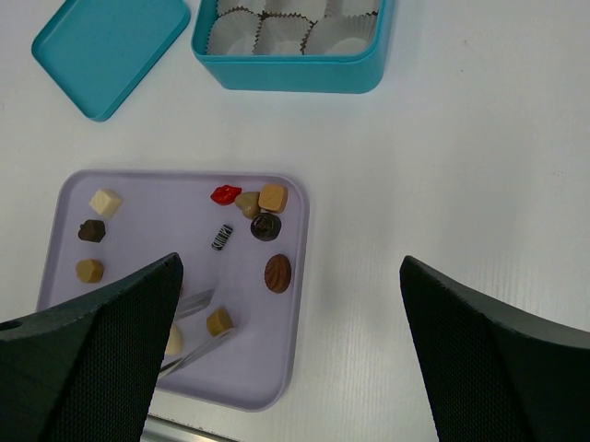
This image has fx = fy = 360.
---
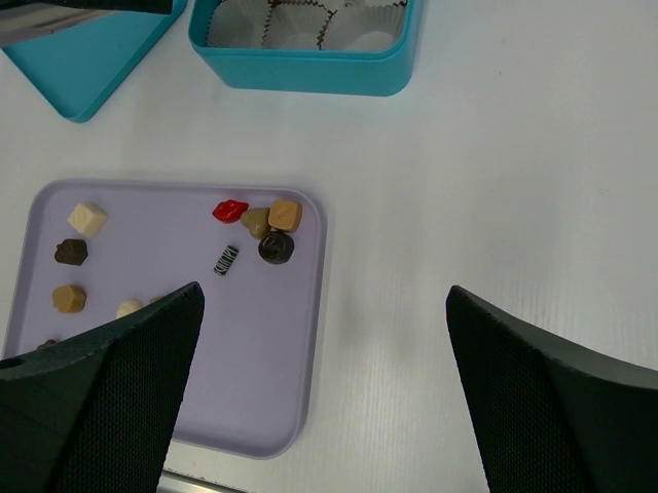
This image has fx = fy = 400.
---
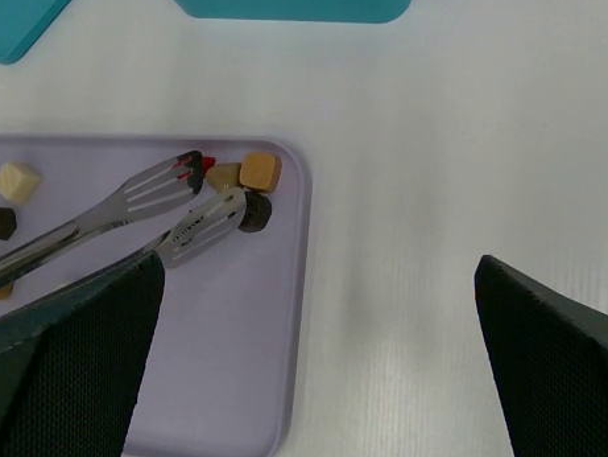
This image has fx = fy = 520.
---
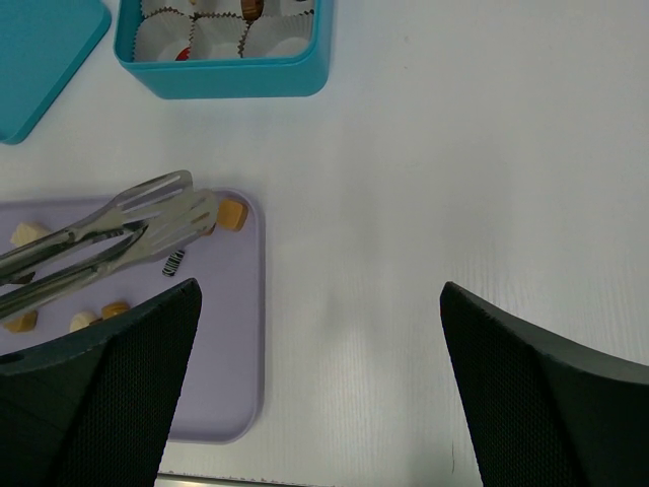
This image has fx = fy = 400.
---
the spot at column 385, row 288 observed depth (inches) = 13.2
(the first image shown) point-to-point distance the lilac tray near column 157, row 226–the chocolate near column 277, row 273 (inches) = 6.0
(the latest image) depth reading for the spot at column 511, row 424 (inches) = 3.7
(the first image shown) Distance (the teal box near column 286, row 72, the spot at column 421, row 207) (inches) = 6.9
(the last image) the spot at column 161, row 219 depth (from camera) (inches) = 10.7
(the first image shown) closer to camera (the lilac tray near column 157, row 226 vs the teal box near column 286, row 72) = teal box
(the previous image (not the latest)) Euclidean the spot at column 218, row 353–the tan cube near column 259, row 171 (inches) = 4.9
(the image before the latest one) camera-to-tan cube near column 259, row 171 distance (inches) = 13.7
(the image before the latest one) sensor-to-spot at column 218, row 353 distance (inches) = 13.9
